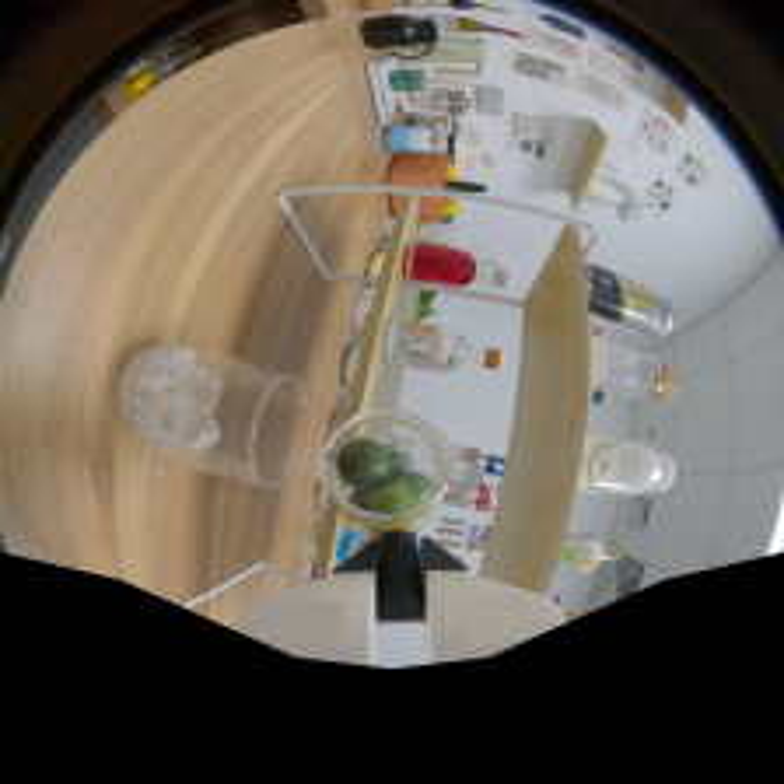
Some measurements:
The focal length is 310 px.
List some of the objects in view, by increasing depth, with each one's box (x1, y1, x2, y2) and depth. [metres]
- clear glass cup: [119, 343, 308, 490], 0.127 m
- ice cube: [158, 410, 220, 452], 0.127 m
- ice cube: [158, 368, 224, 413], 0.130 m
- clear bottle: [556, 532, 623, 570], 0.197 m
- white bottle: [578, 434, 676, 497], 0.201 m
- clear bottle: [592, 336, 679, 402], 0.221 m
- clear bottle: [584, 262, 676, 336], 0.234 m
- clear bottle: [388, 318, 500, 374], 0.239 m
- red bottle: [402, 245, 476, 287], 0.262 m
- terracotta pot: [388, 154, 455, 224], 0.618 m

